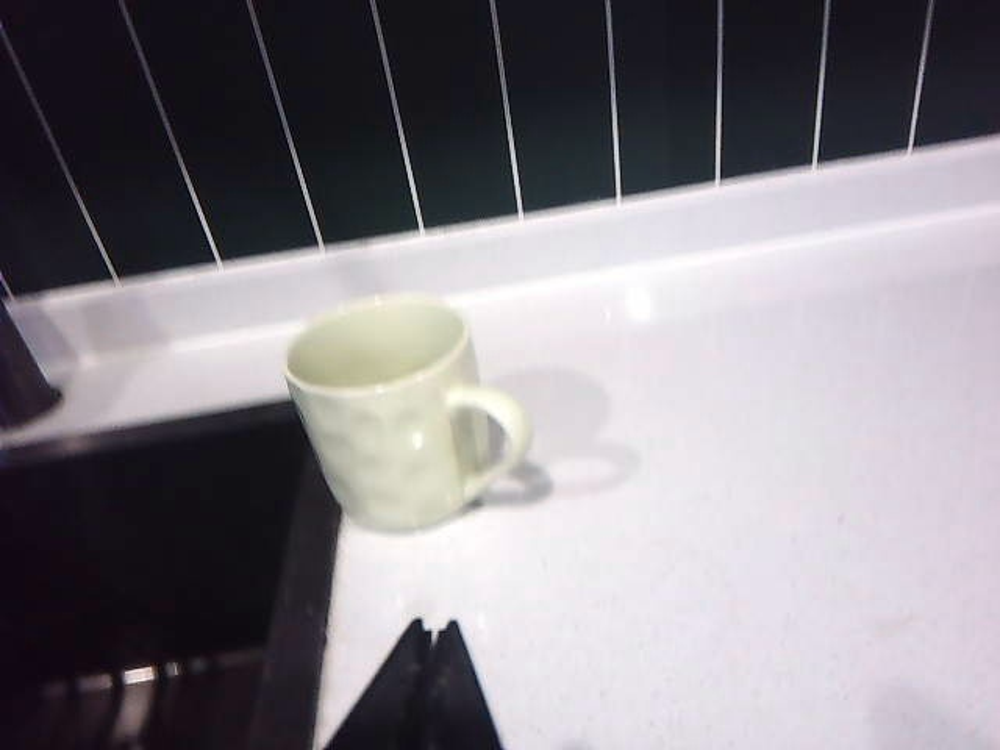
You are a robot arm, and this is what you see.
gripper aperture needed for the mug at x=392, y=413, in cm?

roughly 8.6 cm

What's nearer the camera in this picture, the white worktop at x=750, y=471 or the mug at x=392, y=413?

The mug is closer to the camera.

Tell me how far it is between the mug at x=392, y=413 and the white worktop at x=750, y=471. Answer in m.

Estimated: 0.181 m.

